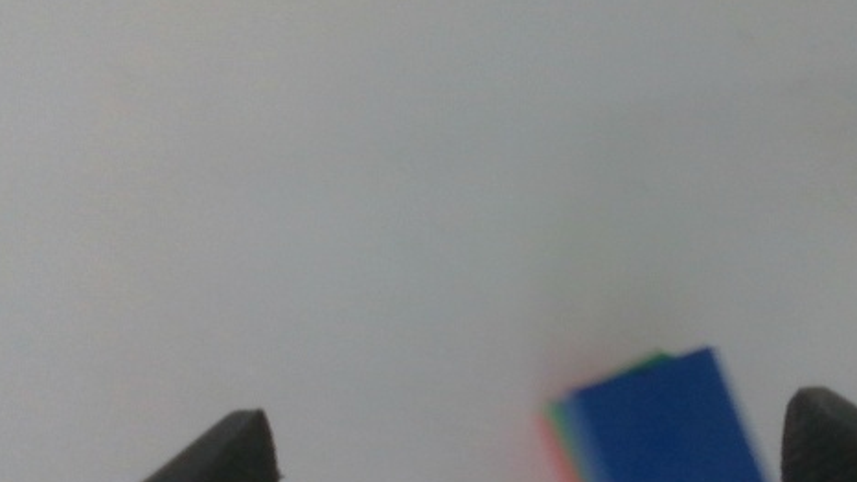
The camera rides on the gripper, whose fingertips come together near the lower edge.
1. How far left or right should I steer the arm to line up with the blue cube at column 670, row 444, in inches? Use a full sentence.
Measured left/right from the fingertips, the blue cube at column 670, row 444 sits 1.8 inches right.
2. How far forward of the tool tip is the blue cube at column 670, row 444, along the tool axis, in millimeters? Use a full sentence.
The axial distance from the jaws to the blue cube at column 670, row 444 is 129 millimeters.
